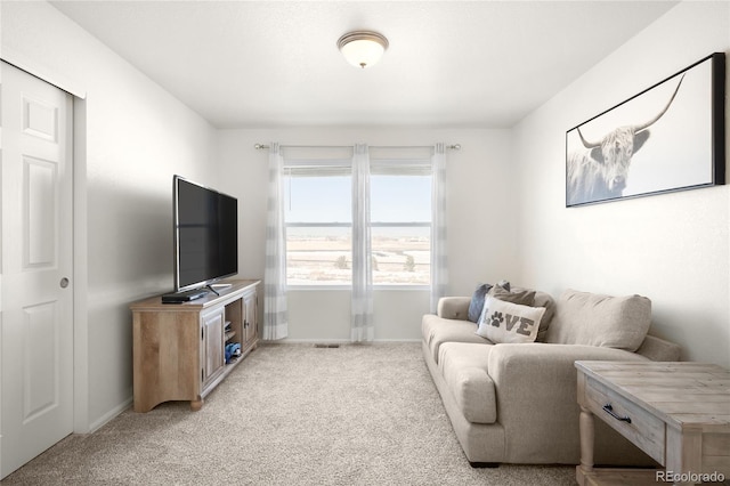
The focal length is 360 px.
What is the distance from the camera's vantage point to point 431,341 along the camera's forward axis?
3.14 meters

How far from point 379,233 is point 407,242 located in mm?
366

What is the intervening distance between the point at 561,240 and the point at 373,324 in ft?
7.22

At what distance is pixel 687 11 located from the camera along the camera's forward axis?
1971 millimetres

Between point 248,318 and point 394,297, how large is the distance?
1682mm

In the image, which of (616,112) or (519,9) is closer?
(519,9)

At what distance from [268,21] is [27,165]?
159 centimetres

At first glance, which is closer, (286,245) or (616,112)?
(616,112)

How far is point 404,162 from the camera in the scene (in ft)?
14.2

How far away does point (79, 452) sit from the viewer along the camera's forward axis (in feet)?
6.92

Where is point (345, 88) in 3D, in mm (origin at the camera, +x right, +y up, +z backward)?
(-175, 1359, -3186)

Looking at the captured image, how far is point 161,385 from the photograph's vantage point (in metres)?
2.63

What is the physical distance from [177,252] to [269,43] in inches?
63.0

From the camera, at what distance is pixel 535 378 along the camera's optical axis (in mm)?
1914

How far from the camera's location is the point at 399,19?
2168mm

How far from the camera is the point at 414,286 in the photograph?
4375 mm

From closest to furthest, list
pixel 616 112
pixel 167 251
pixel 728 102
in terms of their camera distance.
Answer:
pixel 728 102, pixel 616 112, pixel 167 251

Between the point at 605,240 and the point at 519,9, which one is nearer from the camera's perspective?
the point at 519,9

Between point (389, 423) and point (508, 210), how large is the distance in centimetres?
298

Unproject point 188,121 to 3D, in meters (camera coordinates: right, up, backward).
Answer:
(-1.79, 1.23, -3.67)

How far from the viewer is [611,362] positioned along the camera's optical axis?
1788 mm

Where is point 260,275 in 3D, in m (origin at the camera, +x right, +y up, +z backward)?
(-1.27, -0.39, -4.40)

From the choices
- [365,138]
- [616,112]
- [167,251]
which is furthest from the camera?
[365,138]
